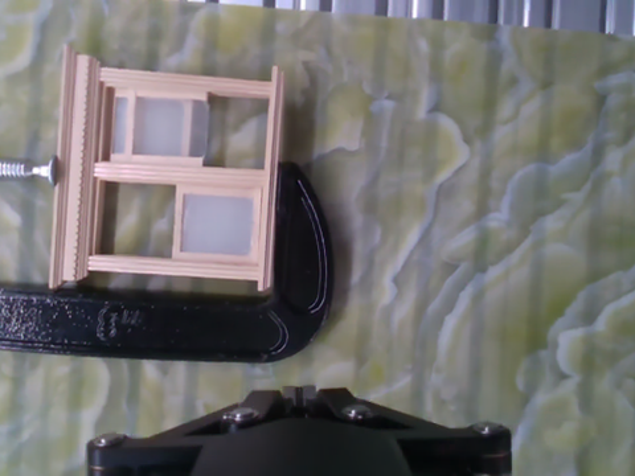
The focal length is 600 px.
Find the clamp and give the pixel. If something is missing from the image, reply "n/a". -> (122, 324)
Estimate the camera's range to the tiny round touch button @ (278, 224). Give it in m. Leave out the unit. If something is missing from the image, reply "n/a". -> n/a
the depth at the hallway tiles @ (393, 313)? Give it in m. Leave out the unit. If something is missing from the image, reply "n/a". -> n/a
